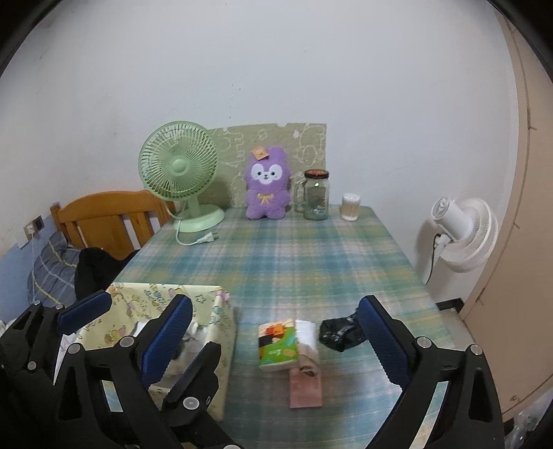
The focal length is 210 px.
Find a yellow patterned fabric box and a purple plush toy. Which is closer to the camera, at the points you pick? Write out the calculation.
Yellow patterned fabric box: pixel (137, 301), depth ≈ 27.2 cm
Purple plush toy: pixel (265, 177), depth ≈ 59.7 cm
Comparison: 27.2 < 59.7
Closer: yellow patterned fabric box
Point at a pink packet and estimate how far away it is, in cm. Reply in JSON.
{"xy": [306, 392], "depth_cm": 21.1}
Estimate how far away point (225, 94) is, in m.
0.542
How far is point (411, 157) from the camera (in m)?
0.601
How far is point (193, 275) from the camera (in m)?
0.430
